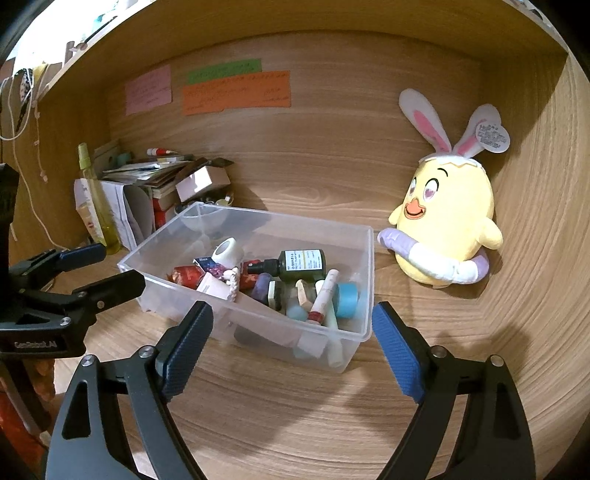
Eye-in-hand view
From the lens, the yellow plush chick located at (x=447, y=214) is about 21 centimetres away.
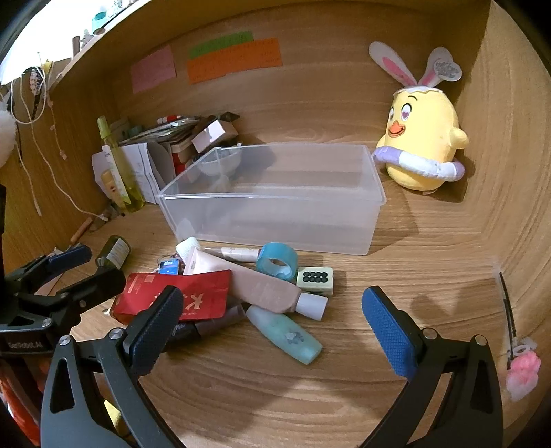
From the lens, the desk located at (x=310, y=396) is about 12 centimetres away.
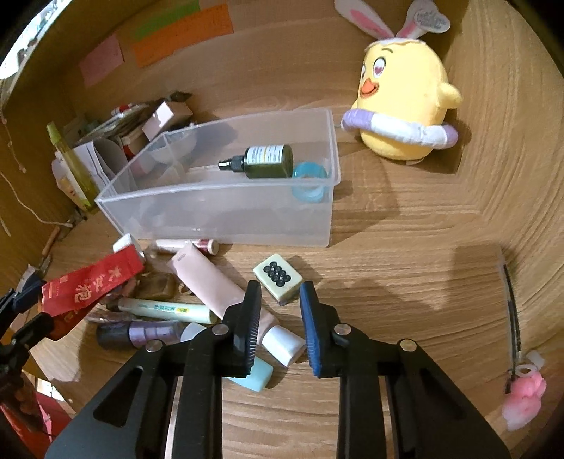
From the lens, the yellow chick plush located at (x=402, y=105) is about 18 centimetres away.
